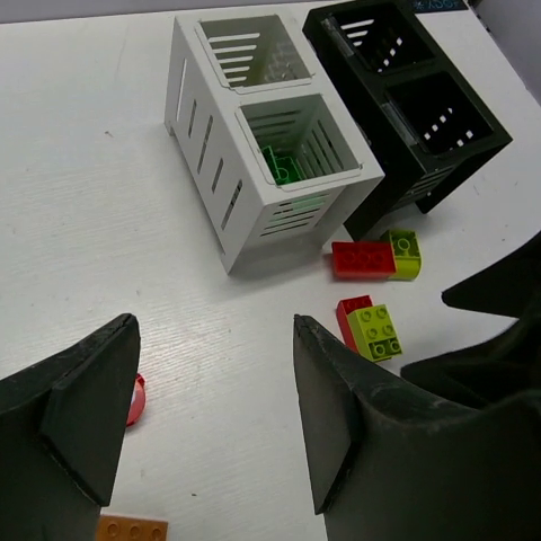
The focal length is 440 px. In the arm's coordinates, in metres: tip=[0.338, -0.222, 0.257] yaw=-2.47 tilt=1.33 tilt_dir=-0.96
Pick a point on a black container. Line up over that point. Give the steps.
Black container: pixel (431, 130)
Going straight down, the gripper lands at: (160, 418)
Offset right in the image: about 0.244 m
Offset up in the image: about 0.271 m
Image right, in the arm's axes = (cos(yaw), sin(yaw)) = (cos(-2.47), sin(-2.47)) = (-0.783, -0.622)
Image up, in the arm's axes = (-sin(yaw), cos(yaw)) = (0.622, -0.783)
Move = offset right * image right + offset up * image up = 0.244 * (-0.783, -0.622) + 0.271 * (0.622, -0.783) = (-0.022, -0.364) m
Goal = tip + move = (0.338, -0.222) + (-0.022, -0.364) = (0.316, -0.586) m
Length of the move = sqrt((-0.022)^2 + (-0.364)^2) = 0.365 m
Lined up before the move (within 0.02 m)? 0.365 >= 0.02, so no
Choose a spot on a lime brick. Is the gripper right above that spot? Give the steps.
Lime brick: pixel (370, 324)
Going straight down, the gripper lands at: (160, 418)
Offset right in the image: about 0.176 m
Offset up in the image: about 0.080 m
Image right, in the arm's axes = (cos(yaw), sin(yaw)) = (cos(-2.47), sin(-2.47)) = (-0.783, -0.622)
Image up, in the arm's axes = (-sin(yaw), cos(yaw)) = (0.622, -0.783)
Move = offset right * image right + offset up * image up = 0.176 * (-0.783, -0.622) + 0.080 * (0.622, -0.783) = (-0.088, -0.172) m
Goal = tip + move = (0.338, -0.222) + (-0.088, -0.172) = (0.250, -0.394) m
Length of the move = sqrt((-0.088)^2 + (-0.172)^2) = 0.193 m
Lined up (within 0.02 m)? 0.193 >= 0.02, so no
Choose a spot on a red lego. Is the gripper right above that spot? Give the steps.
Red lego: pixel (357, 259)
Going straight down, the gripper lands at: (160, 418)
Offset right in the image: about 0.181 m
Offset up in the image: about 0.152 m
Image right, in the arm's axes = (cos(yaw), sin(yaw)) = (cos(-2.47), sin(-2.47)) = (-0.783, -0.622)
Image up, in the arm's axes = (-sin(yaw), cos(yaw)) = (0.622, -0.783)
Move = offset right * image right + offset up * image up = 0.181 * (-0.783, -0.622) + 0.152 * (0.622, -0.783) = (-0.047, -0.232) m
Goal = tip + move = (0.338, -0.222) + (-0.047, -0.232) = (0.291, -0.454) m
Length of the move = sqrt((-0.047)^2 + (-0.232)^2) = 0.237 m
Lined up (within 0.02 m)? 0.237 >= 0.02, so no
